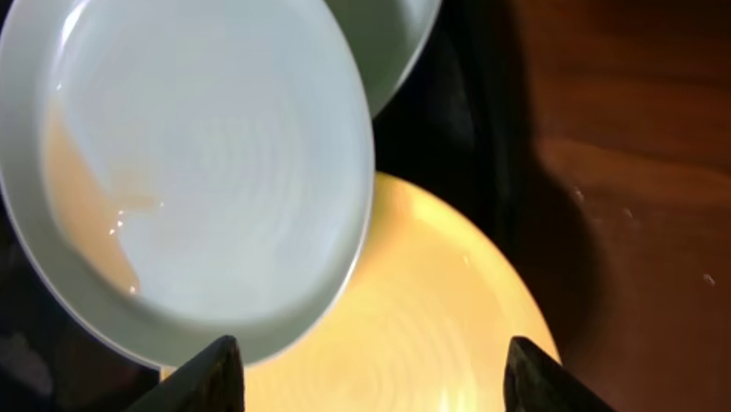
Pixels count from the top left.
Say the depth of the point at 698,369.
Approx. 7.9 inches
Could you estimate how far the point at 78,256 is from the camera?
Approx. 9.4 inches
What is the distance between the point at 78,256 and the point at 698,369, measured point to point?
Approx. 11.0 inches
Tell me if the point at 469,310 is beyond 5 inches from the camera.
Yes
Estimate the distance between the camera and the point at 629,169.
Approx. 7.6 inches
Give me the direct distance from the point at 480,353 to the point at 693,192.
Approx. 4.0 inches
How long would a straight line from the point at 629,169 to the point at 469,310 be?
Approx. 3.3 inches
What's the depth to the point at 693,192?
Approx. 7.4 inches
